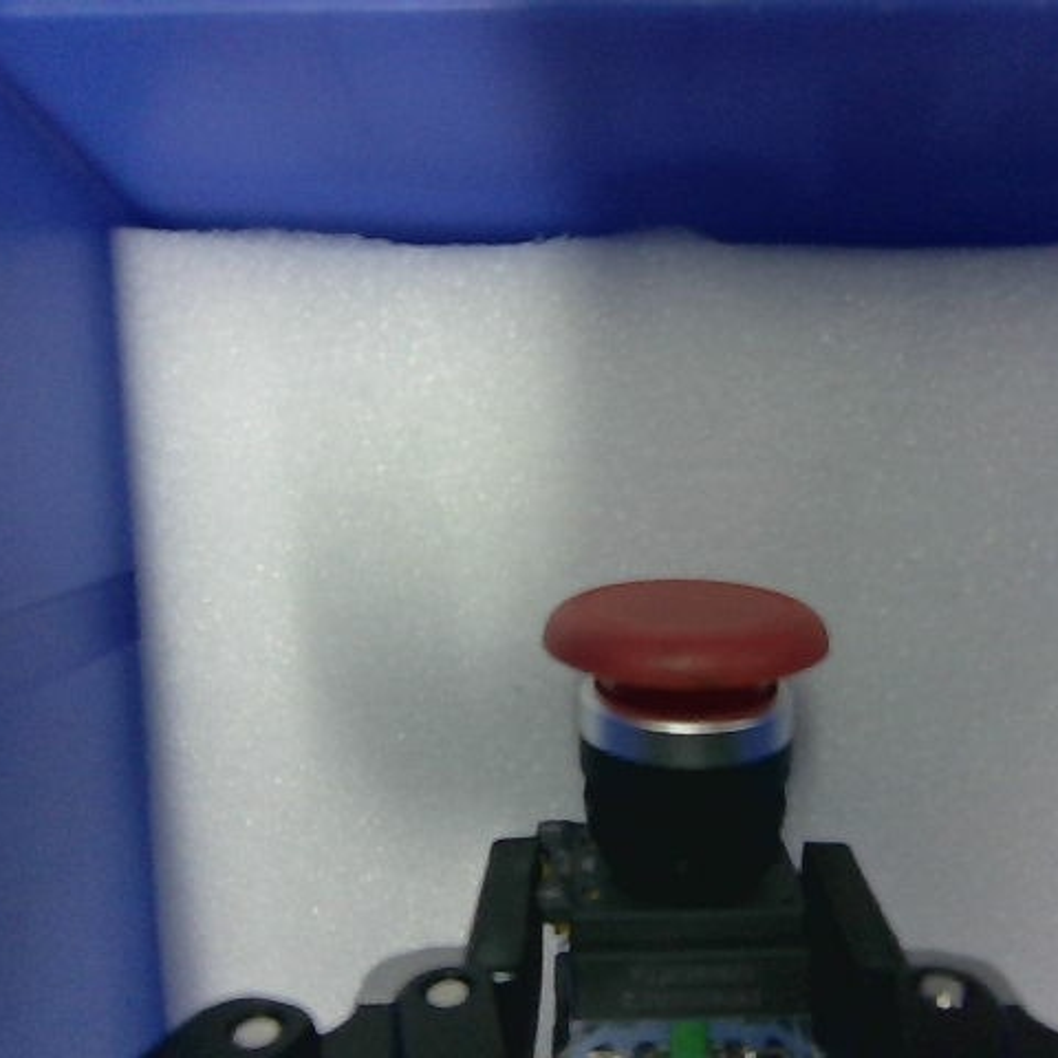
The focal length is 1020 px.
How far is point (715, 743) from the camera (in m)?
0.132
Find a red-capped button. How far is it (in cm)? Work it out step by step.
Location: (646, 633)
Edge pixels: (545, 635), (827, 635)
Size in the image = 827 - 545 = 282 px
Real size ~ 3.9 cm
Depth = focal length * real size / size in the image = 1020 * 3.9 / 282 = 14.1 cm
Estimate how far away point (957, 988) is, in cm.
11.1
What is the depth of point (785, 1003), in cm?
13.7
